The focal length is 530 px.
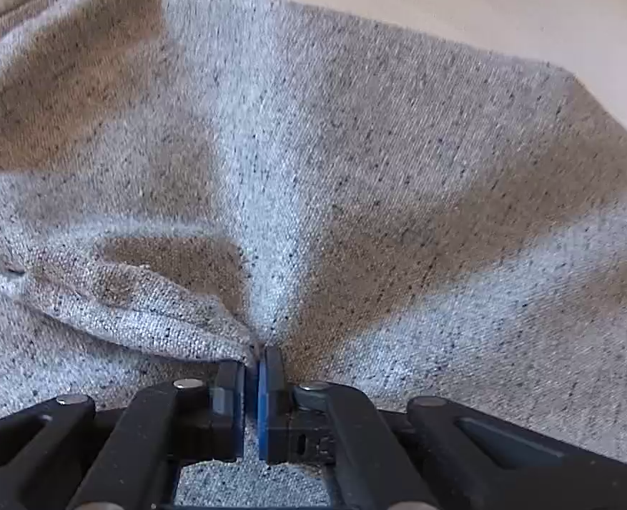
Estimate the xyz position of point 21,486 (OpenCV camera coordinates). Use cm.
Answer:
(-3.8, 3.2, 5.9)

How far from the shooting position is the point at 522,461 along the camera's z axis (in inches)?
3.12

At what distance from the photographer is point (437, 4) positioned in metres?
0.30

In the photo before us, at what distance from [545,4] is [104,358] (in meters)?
0.37

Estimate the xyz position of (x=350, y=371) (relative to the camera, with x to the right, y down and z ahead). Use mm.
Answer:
(11, 34, 156)

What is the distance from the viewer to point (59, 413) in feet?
0.27

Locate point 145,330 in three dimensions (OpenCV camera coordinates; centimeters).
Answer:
(-4.5, 2.1, 13.8)

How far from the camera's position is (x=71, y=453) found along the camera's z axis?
0.08 m

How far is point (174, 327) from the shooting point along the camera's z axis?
0.457ft

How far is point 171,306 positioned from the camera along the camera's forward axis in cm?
14.0

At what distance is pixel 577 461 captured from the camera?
2.77 inches

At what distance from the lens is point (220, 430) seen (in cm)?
9.9

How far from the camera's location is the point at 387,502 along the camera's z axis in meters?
0.06
